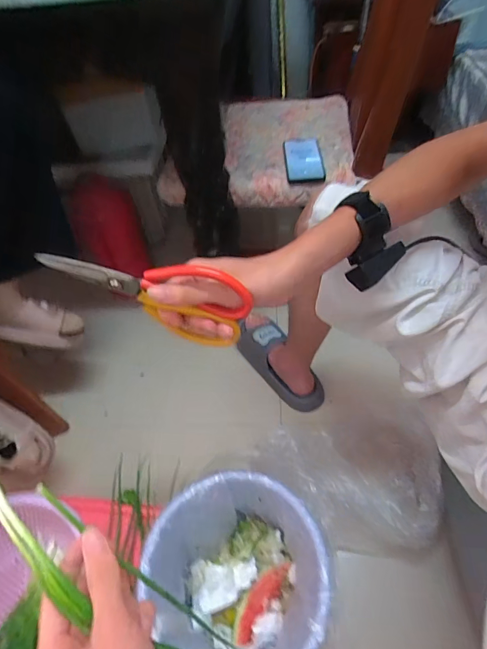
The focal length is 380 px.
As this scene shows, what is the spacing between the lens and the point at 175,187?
0.796 meters

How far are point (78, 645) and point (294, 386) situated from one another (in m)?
0.702

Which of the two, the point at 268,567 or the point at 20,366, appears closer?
the point at 268,567

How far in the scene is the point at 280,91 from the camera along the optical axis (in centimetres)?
173.0

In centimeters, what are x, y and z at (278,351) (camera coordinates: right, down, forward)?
(8.6, 6.6, 91.1)

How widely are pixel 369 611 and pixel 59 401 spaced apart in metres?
0.842

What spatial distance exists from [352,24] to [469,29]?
0.398 meters

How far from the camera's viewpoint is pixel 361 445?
0.799m

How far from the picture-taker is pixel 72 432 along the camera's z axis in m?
0.944

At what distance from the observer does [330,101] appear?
0.955 metres

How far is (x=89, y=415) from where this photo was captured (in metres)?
0.977

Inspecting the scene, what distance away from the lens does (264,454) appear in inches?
26.71

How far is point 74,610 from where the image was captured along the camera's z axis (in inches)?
10.05

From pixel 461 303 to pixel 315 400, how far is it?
0.509 meters

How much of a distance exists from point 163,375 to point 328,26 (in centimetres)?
133.7

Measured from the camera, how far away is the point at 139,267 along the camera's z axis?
4.194 feet

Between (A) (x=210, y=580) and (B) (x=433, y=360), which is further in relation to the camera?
(A) (x=210, y=580)

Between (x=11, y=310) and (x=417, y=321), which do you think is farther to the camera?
(x=11, y=310)

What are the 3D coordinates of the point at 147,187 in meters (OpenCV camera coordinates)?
(-0.317, -0.450, 1.225)

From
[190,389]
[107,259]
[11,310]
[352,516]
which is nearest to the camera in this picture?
[352,516]

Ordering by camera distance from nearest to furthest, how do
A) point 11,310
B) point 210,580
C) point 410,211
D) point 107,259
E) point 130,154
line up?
1. point 410,211
2. point 210,580
3. point 11,310
4. point 130,154
5. point 107,259

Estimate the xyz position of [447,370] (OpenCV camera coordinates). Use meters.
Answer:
(0.254, 0.057, 0.468)

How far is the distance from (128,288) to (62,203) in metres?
0.924
